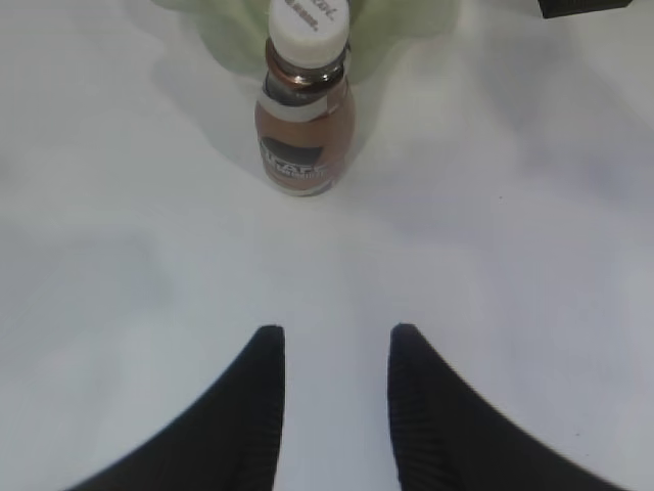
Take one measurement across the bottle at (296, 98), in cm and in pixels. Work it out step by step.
Physical size ≈ 4.8 cm
Edge pixels: (259, 98), (352, 98)
Size in the image = 352 − 259 = 93 px
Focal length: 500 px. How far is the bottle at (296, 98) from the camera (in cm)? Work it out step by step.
Distance = focal length × physical size ÷ size in the image = 500 × 4.8 ÷ 93 = 25.8 cm
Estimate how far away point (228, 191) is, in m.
0.351
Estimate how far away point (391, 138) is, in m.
0.367
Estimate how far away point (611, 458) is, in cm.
32.6
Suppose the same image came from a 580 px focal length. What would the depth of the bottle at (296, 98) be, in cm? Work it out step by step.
Distance = focal length × physical size ÷ size in the image = 580 × 4.8 ÷ 93 = 29.9 cm
